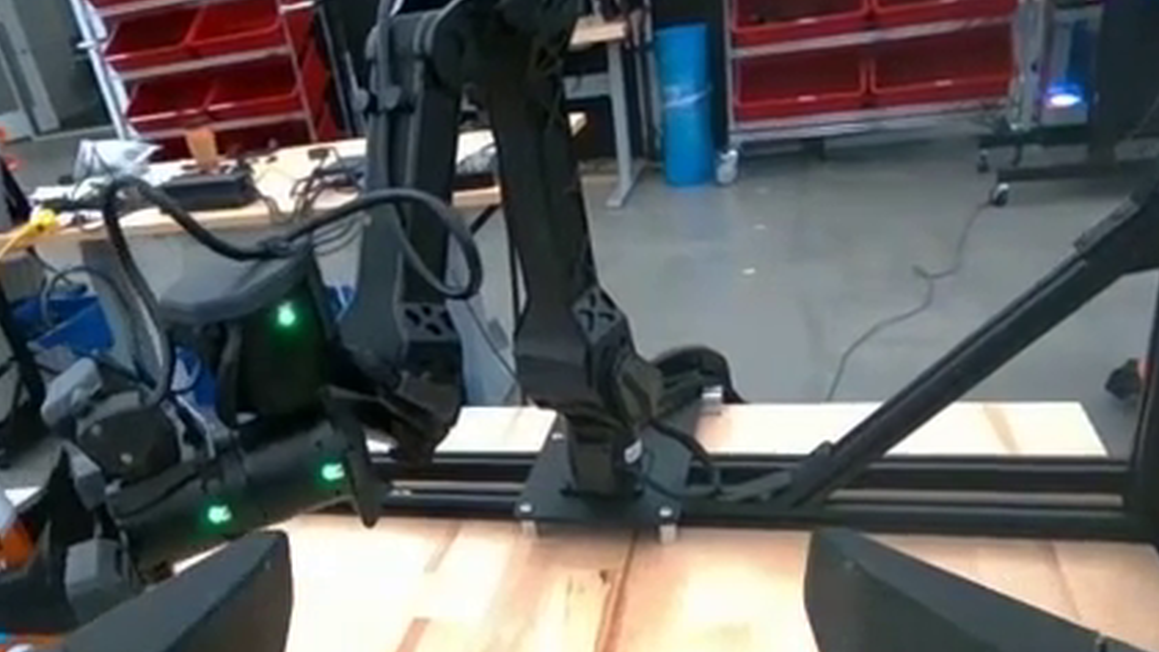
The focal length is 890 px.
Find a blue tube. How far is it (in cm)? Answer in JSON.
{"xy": [678, 39], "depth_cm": 431.8}
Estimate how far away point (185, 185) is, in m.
2.313
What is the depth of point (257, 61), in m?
4.947
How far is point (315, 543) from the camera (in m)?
0.746
